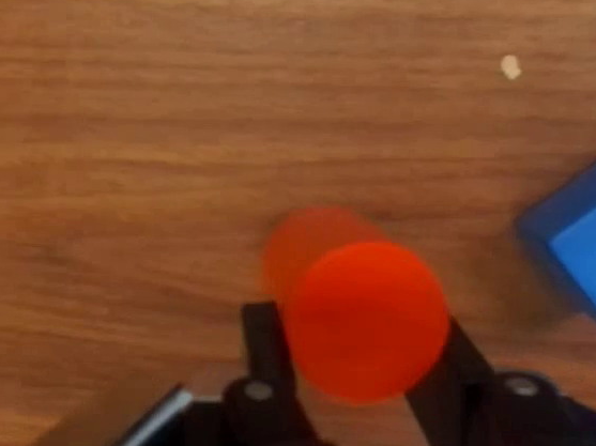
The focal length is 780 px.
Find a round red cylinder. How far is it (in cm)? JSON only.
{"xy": [365, 322], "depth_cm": 15.0}
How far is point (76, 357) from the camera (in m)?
0.215
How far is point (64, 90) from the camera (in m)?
0.204
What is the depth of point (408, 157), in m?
0.194
